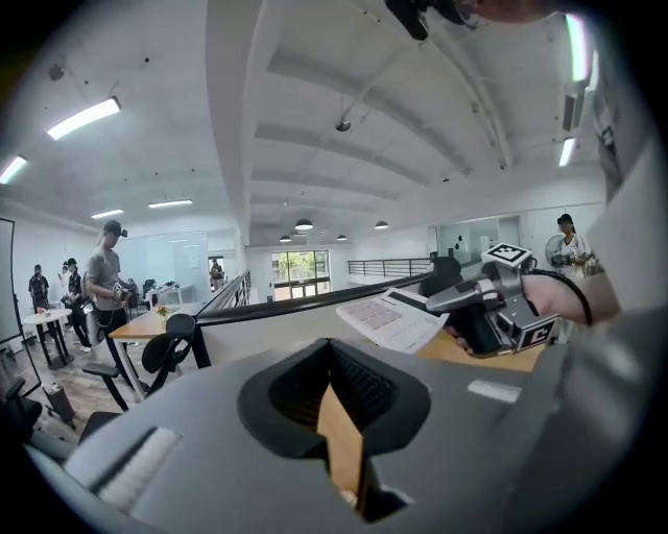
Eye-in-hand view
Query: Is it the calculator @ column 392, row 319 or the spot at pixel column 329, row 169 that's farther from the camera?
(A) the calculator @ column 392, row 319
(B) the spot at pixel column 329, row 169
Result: B
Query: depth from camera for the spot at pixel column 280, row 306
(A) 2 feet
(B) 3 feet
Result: A
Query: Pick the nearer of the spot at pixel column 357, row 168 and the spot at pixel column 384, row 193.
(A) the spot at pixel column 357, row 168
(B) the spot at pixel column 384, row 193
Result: A
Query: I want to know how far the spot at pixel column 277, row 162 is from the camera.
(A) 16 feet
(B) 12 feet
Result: B
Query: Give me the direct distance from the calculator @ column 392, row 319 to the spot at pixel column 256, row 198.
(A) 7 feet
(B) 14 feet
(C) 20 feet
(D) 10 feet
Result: C
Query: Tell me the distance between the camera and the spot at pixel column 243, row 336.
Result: 2 feet
